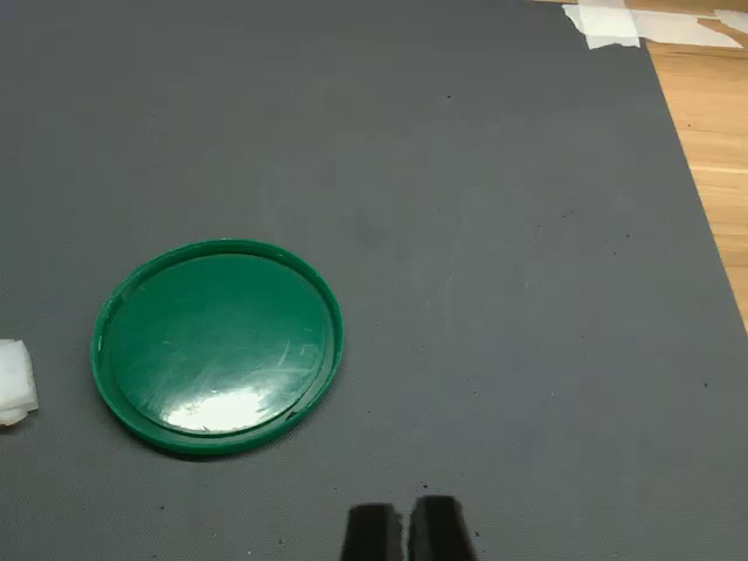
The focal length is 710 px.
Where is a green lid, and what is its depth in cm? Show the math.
Pixel: (216, 345)
Edge pixels: (106, 402), (330, 290)
Size in pixels = √((330 − 106)² + (402 − 290)²) = 250 px
Actual size ≈ 8.5 cm
Distance from the camera = focal length × actual size / size in pixels = 710 × 8.5 / 250 = 24.1 cm
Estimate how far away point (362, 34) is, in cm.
37.1
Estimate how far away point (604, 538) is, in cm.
22.2
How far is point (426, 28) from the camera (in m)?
0.379
